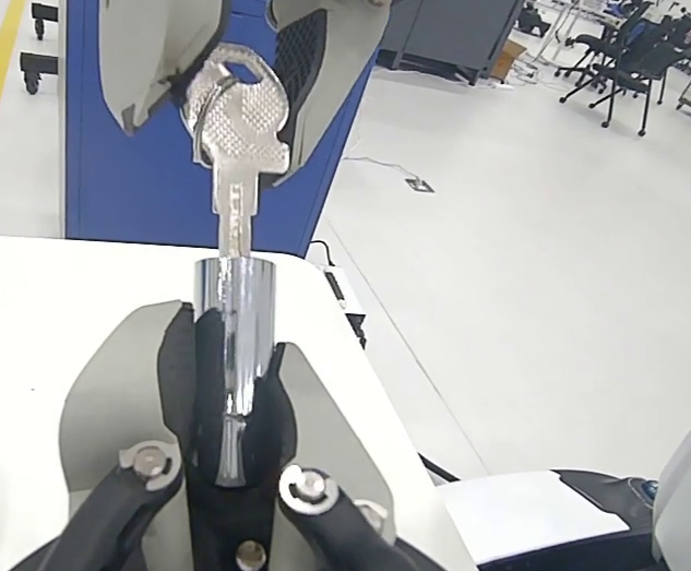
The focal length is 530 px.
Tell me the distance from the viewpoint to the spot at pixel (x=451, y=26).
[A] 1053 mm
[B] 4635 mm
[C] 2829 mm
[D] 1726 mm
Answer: [B] 4635 mm
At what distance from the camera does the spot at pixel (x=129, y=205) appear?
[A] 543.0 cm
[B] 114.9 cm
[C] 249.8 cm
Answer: [B] 114.9 cm
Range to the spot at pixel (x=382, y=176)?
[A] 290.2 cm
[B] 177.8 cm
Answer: [A] 290.2 cm
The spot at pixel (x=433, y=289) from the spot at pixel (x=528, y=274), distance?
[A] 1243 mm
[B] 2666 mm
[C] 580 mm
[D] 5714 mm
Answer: [C] 580 mm
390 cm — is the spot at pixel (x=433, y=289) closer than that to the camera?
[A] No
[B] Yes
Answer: [B] Yes
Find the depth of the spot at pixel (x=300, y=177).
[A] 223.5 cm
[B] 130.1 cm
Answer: [B] 130.1 cm
